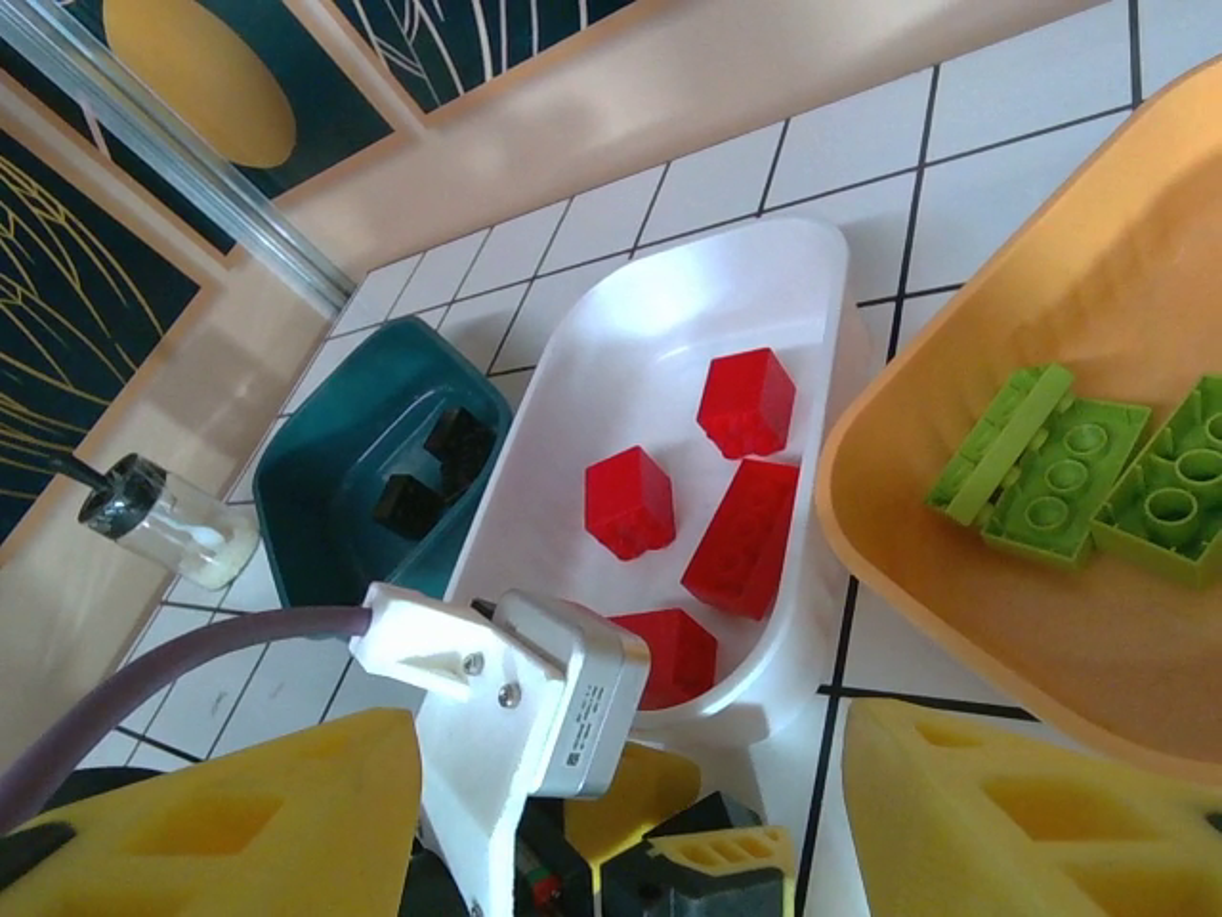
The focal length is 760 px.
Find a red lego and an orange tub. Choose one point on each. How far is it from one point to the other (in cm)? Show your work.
Red lego: pixel (745, 411), depth ≈ 33.7 cm
Orange tub: pixel (1104, 287), depth ≈ 29.0 cm
Difference across the image ≈ 13.9 cm
Depth difference = 33.7 - 29.0 = 4.7 cm
Straight-line distance = sqrt(difference across the image^2 + depth difference^2) = sqrt(13.9^2 + 4.7^2) = 14.7 cm
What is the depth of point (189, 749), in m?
0.496
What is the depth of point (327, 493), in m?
0.557
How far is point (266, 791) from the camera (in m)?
0.070
